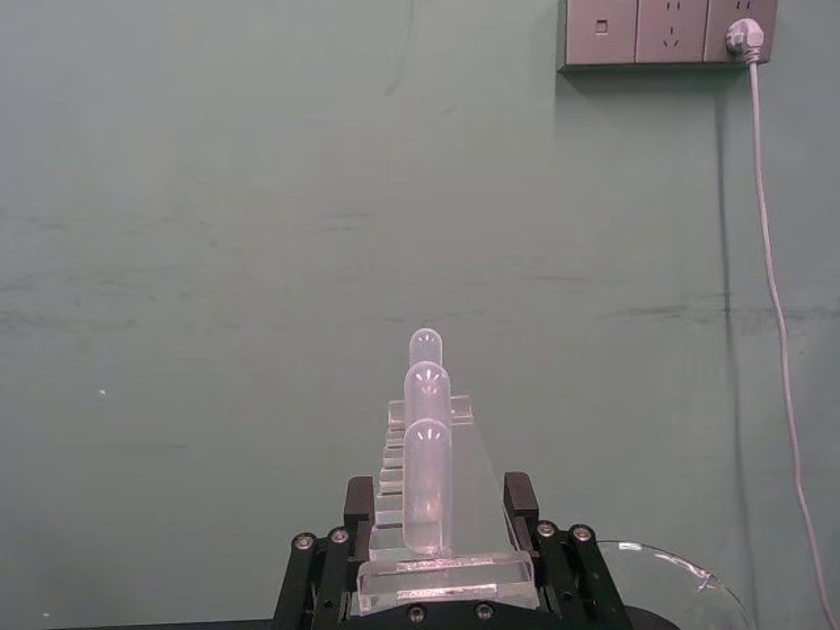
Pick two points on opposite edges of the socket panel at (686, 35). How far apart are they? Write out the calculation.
Actual size: about 25.5 cm
Edges: (558, 35), (772, 35)
Size in the image = 772 - 558 = 214 px
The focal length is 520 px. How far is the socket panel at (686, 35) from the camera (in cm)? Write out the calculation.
Depth = focal length * actual size / size in the image = 520 * 25.5 / 214 = 62.0 cm
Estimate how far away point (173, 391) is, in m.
0.723
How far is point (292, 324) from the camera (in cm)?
70.8
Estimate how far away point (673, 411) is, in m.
0.755
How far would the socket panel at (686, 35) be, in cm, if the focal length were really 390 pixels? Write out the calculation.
Depth = focal length * actual size / size in the image = 390 * 25.5 / 214 = 46.5 cm
